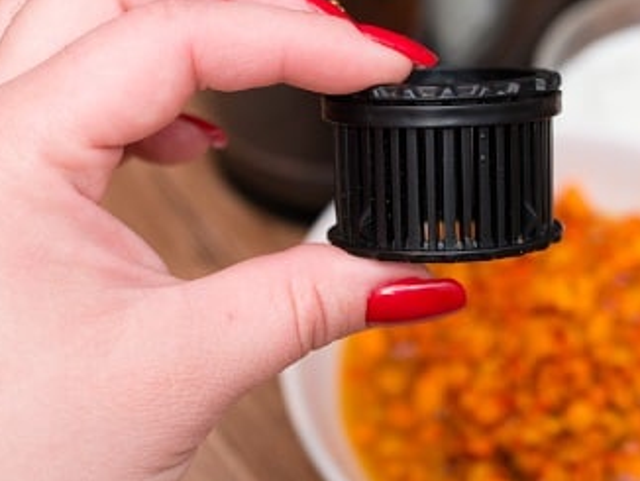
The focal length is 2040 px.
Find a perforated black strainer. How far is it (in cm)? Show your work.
Pixel: (446, 165)
Edges: (336, 191), (550, 142)
Span in pixels = sqrt((550 - 336)**2 + (191 - 142)**2) = 220 px
Real span ~ 4.3 cm
Depth = focal length * real span / span in pixels = 2040 * 4.3 / 220 = 39.9 cm
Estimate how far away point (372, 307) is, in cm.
41.5
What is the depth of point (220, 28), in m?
0.40
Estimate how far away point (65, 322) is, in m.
0.39
